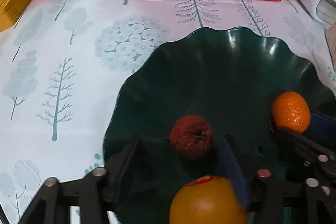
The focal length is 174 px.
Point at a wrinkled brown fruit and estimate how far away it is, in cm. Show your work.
Position in the image: (191, 136)
Opposite edges: (190, 115), (190, 159)
Span in the image = 159 - 115 = 44 px
Real span: about 3.1 cm
Depth = focal length * real span / span in the image = 174 * 3.1 / 44 = 12.3 cm
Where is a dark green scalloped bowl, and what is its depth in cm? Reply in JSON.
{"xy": [225, 62], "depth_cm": 16.5}
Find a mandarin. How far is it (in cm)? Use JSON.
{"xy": [290, 112], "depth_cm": 12.0}
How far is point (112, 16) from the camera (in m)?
0.201
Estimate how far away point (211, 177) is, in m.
0.101
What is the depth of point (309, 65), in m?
0.157
